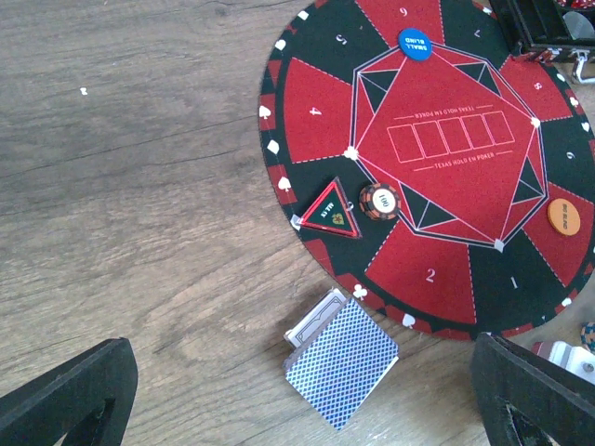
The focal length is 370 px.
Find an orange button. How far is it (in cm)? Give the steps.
Position in the image: (563, 217)
Edges: (553, 201), (575, 233)
Size in the image = √((575 − 553)² + (233 − 201)²) = 39 px
Physical size ≈ 4.9 cm
Depth = focal length × physical size ÷ size in the image = 370 × 4.9 ÷ 39 = 46.5 cm
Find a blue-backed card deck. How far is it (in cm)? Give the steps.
Position in the image: (342, 372)
Edges: (307, 400), (380, 328)
Size in the image = √((380 − 307)² + (400 − 328)²) = 103 px
Physical size ≈ 8.7 cm
Depth = focal length × physical size ÷ size in the image = 370 × 8.7 ÷ 103 = 31.3 cm
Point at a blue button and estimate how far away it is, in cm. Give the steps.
Position in the image: (415, 43)
Edges: (401, 31), (428, 58)
Size in the image = √((428 − 401)² + (58 − 31)²) = 38 px
Physical size ≈ 5.0 cm
Depth = focal length × physical size ÷ size in the image = 370 × 5.0 ÷ 38 = 48.7 cm
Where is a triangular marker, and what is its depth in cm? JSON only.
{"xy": [332, 212], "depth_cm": 37.5}
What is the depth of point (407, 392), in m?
0.353
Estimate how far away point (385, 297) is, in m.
0.371
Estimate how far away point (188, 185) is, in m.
0.350
